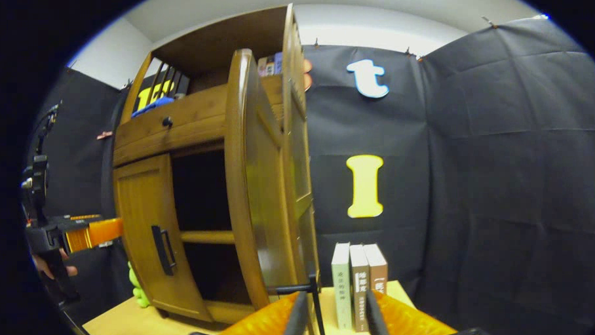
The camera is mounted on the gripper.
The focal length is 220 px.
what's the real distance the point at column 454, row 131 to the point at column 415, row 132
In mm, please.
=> 205 mm.
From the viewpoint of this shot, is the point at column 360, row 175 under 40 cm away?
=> No.
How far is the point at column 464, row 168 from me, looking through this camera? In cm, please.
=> 69 cm.
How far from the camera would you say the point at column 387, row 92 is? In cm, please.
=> 95 cm.
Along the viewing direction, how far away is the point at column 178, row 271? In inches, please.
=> 16 in.
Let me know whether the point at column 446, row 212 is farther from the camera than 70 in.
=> No.
